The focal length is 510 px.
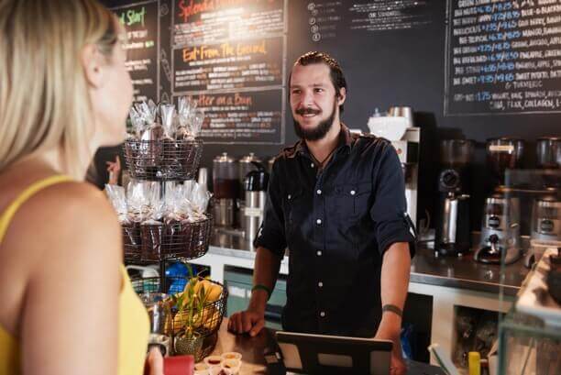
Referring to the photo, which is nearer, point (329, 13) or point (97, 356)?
point (97, 356)

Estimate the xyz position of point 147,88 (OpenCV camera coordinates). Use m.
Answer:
(-1.11, -0.82, 4.29)

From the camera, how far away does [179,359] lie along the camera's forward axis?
0.93 meters

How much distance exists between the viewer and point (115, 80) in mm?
709

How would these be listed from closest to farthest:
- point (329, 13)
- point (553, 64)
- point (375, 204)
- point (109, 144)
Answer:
1. point (109, 144)
2. point (375, 204)
3. point (553, 64)
4. point (329, 13)

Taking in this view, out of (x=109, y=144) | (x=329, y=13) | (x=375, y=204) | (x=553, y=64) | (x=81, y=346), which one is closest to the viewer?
(x=81, y=346)

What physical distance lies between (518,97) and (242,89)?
1860 mm

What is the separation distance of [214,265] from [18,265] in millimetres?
2409

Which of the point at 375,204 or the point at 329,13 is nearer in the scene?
the point at 375,204

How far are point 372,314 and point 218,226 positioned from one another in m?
1.87

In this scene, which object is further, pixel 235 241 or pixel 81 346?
pixel 235 241

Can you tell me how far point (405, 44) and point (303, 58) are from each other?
134cm

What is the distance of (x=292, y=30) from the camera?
346cm

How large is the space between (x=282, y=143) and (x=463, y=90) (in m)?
1.24

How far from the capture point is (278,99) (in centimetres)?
357

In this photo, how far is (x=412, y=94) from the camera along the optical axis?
3.02 meters

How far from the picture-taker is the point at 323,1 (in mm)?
3301

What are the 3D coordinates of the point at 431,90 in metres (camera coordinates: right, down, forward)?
(0.87, -0.56, 2.96)

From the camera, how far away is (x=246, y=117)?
3734 mm

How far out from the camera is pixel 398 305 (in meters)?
1.57

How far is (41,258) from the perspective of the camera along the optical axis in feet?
1.87

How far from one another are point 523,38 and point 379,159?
1.43 m

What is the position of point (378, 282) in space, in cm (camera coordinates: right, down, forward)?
(34, 34, 181)
